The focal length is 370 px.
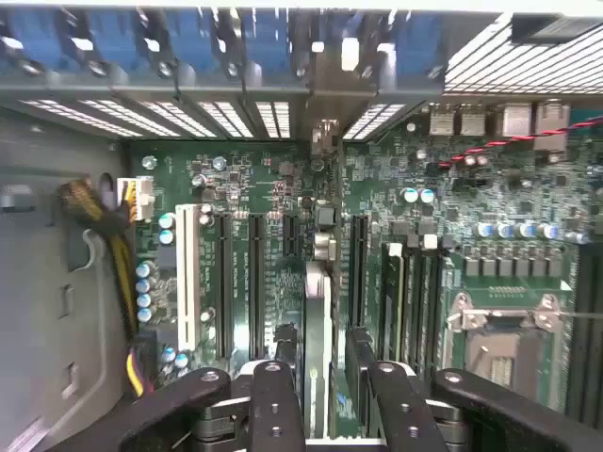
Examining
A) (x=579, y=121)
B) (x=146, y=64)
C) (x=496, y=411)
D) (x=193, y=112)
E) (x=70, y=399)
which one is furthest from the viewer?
(x=579, y=121)

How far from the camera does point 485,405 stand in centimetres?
8.8

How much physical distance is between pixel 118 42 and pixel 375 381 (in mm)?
114

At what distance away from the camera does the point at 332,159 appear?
22.3 cm

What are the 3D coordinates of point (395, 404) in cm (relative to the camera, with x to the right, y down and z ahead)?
(2.2, 4.0, 8.5)

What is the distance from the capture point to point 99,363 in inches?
7.86

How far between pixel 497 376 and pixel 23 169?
10.98 inches

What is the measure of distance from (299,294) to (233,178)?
82 mm

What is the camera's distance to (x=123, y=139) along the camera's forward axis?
216mm

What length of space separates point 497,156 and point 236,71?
18.0 centimetres

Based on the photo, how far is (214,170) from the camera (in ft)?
0.730

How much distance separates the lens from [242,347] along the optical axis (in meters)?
0.232

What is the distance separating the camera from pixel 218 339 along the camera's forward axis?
0.230m

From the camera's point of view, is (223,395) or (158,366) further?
(158,366)

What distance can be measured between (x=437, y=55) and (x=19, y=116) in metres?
0.150

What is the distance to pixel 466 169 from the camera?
0.737ft

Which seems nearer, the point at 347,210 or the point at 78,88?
the point at 78,88

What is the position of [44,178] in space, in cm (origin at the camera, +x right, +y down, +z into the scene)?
(-10.8, -2.2, 15.5)

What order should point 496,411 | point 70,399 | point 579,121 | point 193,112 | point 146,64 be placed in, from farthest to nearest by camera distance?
point 579,121 → point 70,399 → point 193,112 → point 146,64 → point 496,411

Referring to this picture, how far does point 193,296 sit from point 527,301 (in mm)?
208

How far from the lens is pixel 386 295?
230mm

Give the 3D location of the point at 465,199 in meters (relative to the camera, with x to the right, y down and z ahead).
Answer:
(0.102, -0.019, 0.227)

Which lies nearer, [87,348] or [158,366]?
[87,348]
